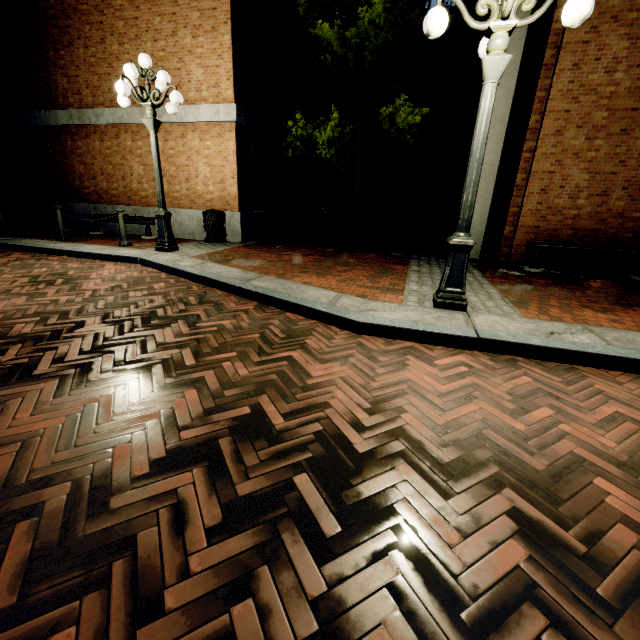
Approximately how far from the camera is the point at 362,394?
2.37m

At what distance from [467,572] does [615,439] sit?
1.52 meters

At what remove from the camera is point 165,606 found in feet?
3.58

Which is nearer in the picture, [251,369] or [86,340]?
[251,369]

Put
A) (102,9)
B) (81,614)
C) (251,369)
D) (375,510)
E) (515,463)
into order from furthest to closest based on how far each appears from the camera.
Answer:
(102,9) > (251,369) > (515,463) > (375,510) > (81,614)

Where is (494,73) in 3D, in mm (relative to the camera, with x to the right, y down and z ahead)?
(1752, -2475, 3213)

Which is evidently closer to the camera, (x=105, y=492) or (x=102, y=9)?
(x=105, y=492)

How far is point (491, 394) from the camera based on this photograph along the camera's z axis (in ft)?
8.02

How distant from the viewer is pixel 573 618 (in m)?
1.11

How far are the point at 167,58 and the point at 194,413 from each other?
10.4 m

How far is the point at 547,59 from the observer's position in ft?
21.6

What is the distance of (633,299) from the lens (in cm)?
502

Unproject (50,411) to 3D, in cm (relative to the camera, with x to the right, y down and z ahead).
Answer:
(-171, 58, 203)

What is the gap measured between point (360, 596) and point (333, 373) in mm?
1598

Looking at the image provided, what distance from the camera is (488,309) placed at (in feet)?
13.3

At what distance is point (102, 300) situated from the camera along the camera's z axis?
4188mm

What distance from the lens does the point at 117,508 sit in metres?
1.43

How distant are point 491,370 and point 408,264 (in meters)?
4.70

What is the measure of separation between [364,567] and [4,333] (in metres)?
3.82

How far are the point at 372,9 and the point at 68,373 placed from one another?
9.59m

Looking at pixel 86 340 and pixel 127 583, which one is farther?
pixel 86 340

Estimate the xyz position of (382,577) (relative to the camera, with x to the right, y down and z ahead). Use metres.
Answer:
(0.24, 0.97, 1.20)

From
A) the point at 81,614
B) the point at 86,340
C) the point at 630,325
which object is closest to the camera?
the point at 81,614
